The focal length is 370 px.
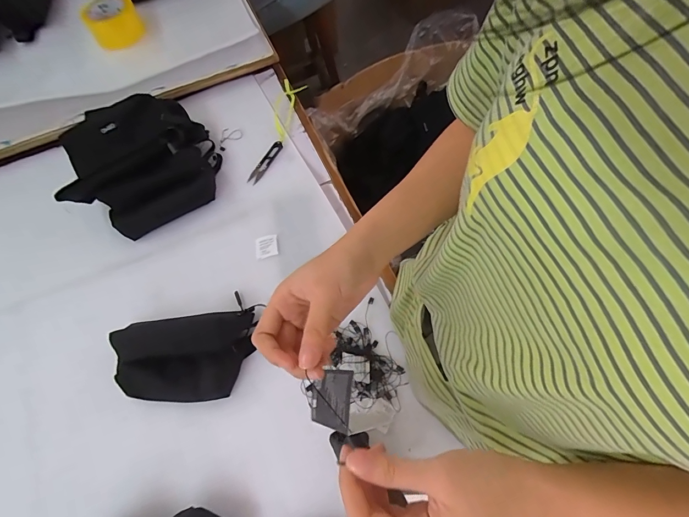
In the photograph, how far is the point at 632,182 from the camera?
0.175m

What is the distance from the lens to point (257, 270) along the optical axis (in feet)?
2.046

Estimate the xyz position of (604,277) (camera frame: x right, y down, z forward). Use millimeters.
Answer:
(130, 9, 186)

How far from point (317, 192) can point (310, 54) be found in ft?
5.239

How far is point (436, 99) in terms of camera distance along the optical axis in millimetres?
1187

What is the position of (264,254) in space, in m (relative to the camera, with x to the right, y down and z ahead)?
(-0.136, -0.006, 0.627)

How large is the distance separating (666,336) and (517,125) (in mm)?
131

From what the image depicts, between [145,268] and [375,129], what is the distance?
31.91 inches

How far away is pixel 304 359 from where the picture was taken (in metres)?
0.271

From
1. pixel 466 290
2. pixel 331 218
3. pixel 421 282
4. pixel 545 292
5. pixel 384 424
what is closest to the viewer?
pixel 545 292

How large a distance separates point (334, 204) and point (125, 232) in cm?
37.1

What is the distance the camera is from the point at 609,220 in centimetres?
18.3

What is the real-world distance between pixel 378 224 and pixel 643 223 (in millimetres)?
191

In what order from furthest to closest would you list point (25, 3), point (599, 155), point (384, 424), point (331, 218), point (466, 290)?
point (25, 3) → point (331, 218) → point (384, 424) → point (466, 290) → point (599, 155)

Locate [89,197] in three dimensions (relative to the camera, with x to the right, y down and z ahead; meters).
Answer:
(-0.439, -0.105, 0.638)

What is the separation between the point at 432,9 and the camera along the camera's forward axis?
70.84 inches

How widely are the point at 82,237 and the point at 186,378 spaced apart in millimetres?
360

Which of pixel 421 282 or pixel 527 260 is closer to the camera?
pixel 527 260

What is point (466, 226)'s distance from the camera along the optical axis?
265mm

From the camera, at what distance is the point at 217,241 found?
65.4 centimetres

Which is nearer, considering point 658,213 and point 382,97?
point 658,213

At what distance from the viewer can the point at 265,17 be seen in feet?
3.548

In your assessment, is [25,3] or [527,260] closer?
[527,260]
